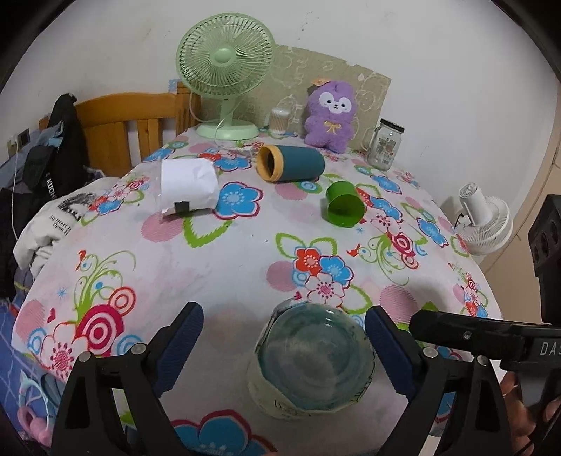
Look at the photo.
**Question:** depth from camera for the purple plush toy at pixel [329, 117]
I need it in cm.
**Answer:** 49.0

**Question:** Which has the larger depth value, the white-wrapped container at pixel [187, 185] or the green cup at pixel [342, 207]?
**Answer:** green cup

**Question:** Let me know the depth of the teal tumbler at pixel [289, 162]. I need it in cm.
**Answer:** 31.9

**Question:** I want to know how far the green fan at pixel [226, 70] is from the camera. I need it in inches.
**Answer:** 12.8

